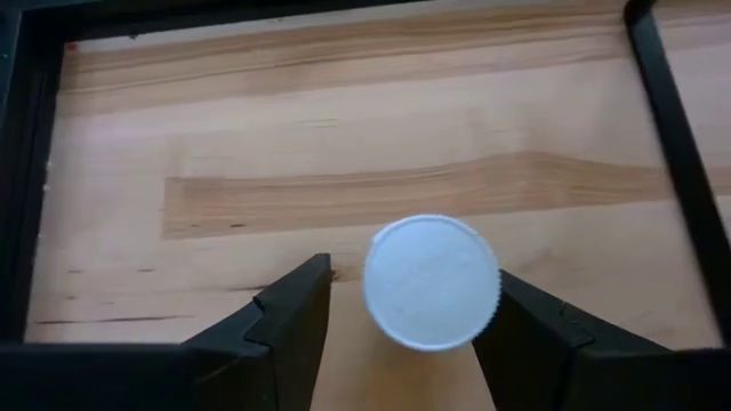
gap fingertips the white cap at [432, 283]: 1.6 inches
